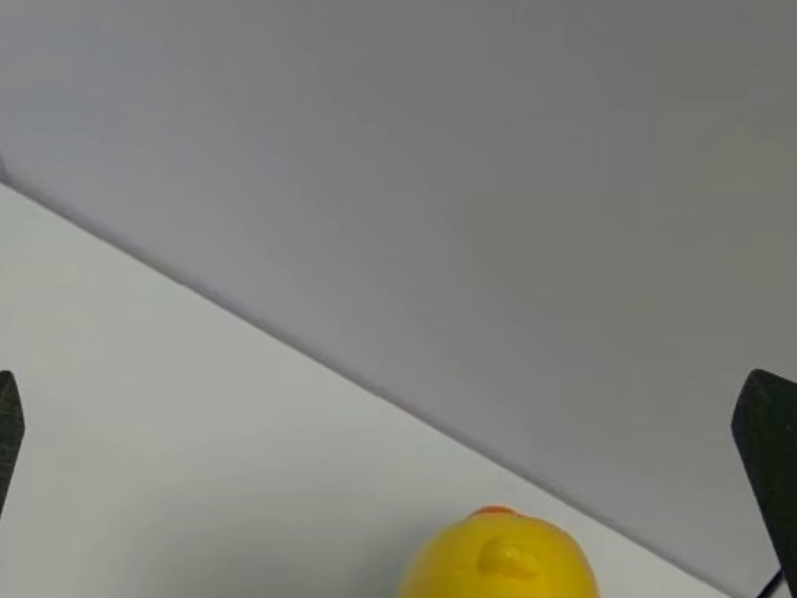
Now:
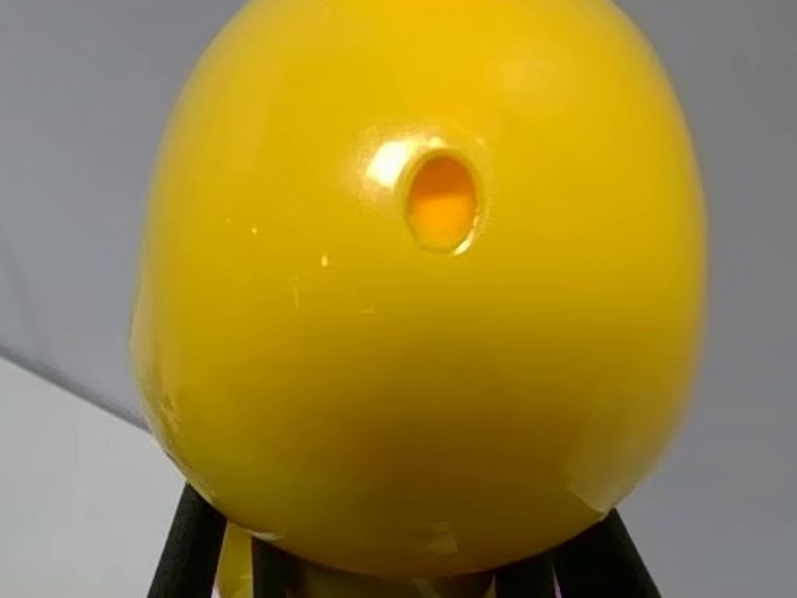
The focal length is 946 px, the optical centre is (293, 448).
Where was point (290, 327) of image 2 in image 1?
moved
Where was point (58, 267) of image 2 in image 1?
[16, 48]
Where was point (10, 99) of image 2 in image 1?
out of view
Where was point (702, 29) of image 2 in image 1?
out of view
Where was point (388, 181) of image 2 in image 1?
moved
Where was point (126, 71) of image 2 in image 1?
out of view
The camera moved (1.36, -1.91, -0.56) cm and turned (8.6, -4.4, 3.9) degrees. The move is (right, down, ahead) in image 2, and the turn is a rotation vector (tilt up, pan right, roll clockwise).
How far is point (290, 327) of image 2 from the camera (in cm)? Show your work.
Match in image 1: it moved, so can't triangulate
Estimated depth: about 8.0 cm
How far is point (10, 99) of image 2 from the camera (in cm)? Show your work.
Match in image 1: out of view, so can't triangulate
Estimated depth: about 41.4 cm
